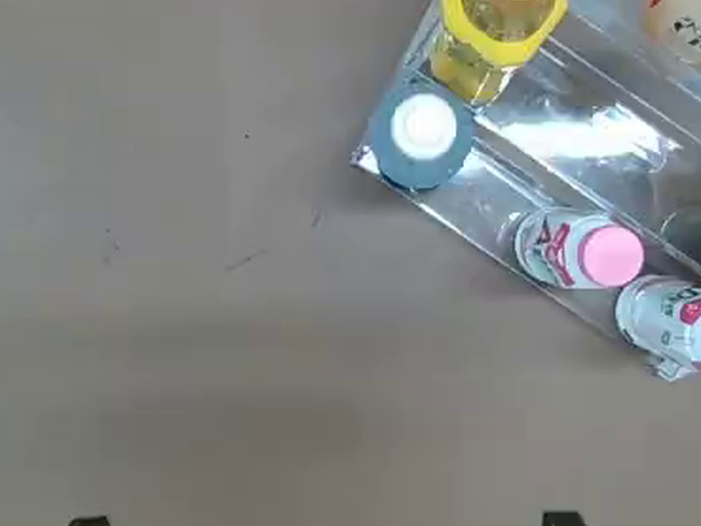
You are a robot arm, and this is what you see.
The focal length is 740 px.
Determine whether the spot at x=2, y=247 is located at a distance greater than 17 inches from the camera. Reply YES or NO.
YES

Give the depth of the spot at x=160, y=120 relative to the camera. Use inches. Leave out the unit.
26.7

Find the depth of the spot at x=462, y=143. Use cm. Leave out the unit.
46.0

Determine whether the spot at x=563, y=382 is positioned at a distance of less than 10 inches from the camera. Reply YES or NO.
NO

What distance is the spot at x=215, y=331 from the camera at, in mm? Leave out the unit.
688

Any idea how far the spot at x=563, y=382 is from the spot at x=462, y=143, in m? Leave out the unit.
0.308

